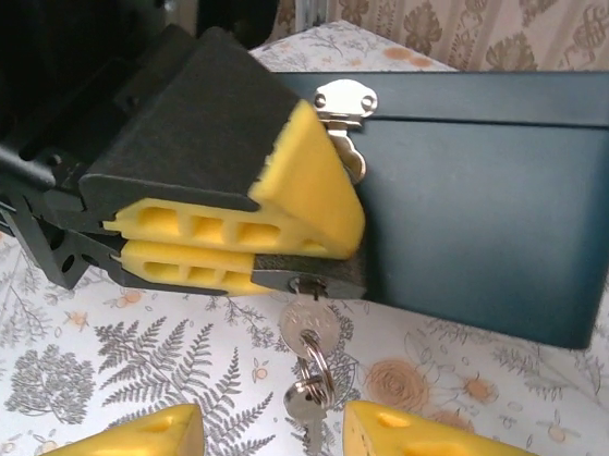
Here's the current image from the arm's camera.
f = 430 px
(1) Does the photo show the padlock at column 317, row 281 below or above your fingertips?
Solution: Above.
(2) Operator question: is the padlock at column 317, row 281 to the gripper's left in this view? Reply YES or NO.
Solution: NO.
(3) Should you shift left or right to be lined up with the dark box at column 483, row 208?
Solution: right
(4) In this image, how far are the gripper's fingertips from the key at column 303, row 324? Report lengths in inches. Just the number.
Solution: 1.1
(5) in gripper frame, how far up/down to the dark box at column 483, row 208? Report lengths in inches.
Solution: 1.3 up
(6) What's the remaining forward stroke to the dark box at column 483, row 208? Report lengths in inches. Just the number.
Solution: 2.0
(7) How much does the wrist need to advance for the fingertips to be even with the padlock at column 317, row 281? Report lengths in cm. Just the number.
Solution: 3.4
